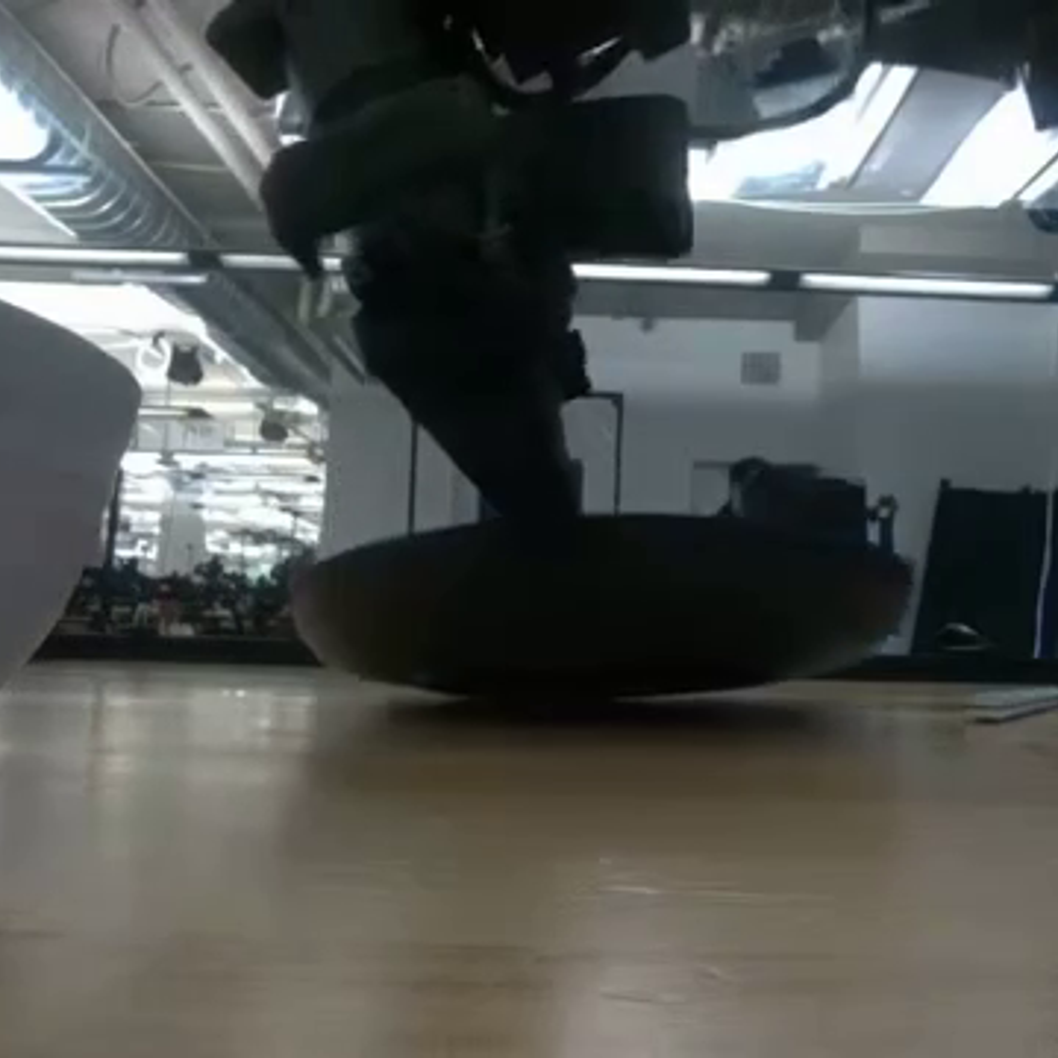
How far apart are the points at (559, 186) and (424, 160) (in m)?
0.080
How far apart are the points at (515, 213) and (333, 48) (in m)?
0.080
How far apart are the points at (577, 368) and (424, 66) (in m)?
0.103
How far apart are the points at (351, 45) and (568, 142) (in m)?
0.074
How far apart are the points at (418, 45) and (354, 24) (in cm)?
2.0
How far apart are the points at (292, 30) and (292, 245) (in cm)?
13.0
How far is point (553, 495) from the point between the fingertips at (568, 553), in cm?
1.9
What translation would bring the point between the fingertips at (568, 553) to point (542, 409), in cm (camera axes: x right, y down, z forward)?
-0.7, -4.2, -0.8
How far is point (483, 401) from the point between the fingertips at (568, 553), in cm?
5.1
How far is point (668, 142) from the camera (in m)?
0.281
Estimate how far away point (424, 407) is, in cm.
27.5
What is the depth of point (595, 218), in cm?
29.9
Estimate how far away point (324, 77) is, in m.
0.293
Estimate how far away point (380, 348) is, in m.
0.263
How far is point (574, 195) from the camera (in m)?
0.285
